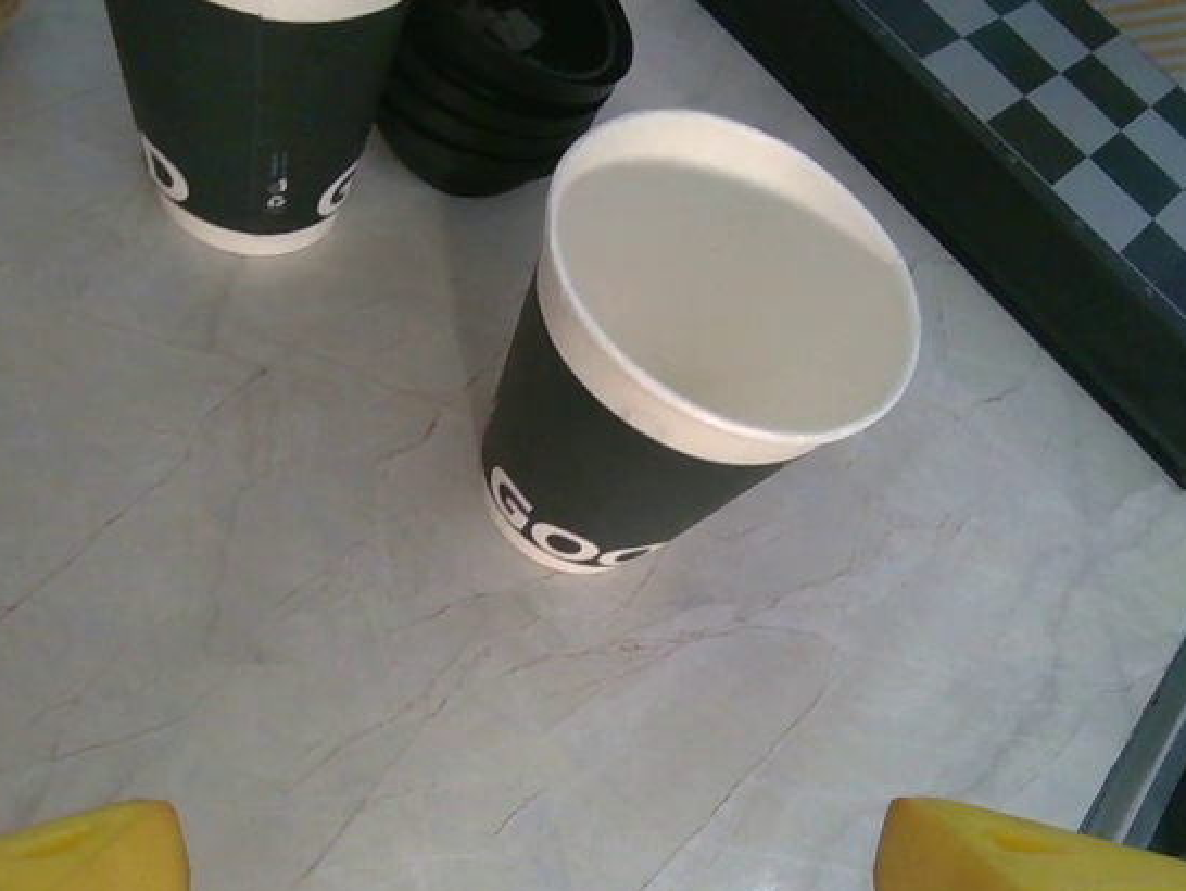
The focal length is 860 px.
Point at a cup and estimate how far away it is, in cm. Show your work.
Pixel: (717, 324)
Edges: (661, 545), (769, 137)
Size in pixels = √((769 - 661)² + (545 - 137)²) = 422 px
Actual size ≈ 10.3 cm
Depth = focal length · actual size / size in pixels = 860 · 10.3 / 422 = 21.0 cm
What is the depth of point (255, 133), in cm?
22.4
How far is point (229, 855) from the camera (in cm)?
20.4
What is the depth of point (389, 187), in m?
0.30
